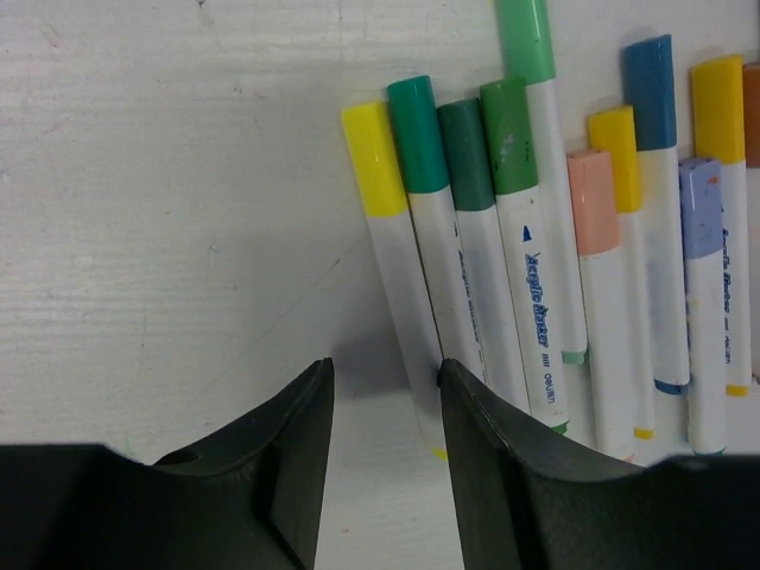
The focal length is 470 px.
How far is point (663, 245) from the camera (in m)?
0.150
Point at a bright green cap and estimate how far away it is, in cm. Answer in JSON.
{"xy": [524, 18], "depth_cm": 12.4}
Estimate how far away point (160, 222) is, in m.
0.134
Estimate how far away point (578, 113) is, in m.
0.140
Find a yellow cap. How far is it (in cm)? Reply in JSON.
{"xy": [716, 77], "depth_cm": 13.6}
